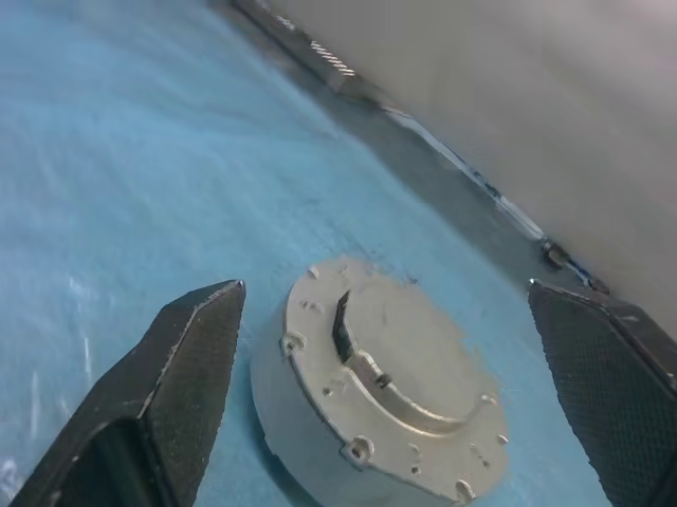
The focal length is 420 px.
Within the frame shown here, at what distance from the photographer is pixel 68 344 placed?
14.2 cm

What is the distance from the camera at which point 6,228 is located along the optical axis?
0.534ft

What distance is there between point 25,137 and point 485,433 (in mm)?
255

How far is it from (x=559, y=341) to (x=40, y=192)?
21.4 centimetres

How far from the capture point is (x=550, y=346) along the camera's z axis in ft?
0.309

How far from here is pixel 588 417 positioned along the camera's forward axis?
0.260ft

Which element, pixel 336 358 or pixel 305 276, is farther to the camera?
pixel 305 276

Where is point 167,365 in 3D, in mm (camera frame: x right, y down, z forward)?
(-27, 17, 65)

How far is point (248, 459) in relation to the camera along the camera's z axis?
0.472 ft

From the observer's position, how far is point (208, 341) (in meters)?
0.082

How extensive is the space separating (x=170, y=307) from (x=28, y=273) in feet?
0.375

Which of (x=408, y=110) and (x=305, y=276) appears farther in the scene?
(x=408, y=110)

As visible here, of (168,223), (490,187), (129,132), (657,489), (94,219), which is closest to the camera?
(657,489)

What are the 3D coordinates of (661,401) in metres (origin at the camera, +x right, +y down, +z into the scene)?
(0.049, 0.022, 0.062)

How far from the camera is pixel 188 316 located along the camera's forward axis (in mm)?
74

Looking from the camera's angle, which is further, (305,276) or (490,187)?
(490,187)

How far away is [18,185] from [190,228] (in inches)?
3.11

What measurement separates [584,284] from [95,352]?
0.624 metres

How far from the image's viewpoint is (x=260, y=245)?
25.8 centimetres

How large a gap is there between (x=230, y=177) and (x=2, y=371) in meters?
0.196

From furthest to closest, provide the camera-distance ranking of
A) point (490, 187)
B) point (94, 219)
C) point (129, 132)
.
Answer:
1. point (490, 187)
2. point (129, 132)
3. point (94, 219)

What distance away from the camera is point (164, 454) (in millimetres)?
63

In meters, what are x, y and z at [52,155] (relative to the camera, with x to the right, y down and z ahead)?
(-0.147, -0.052, 0.211)
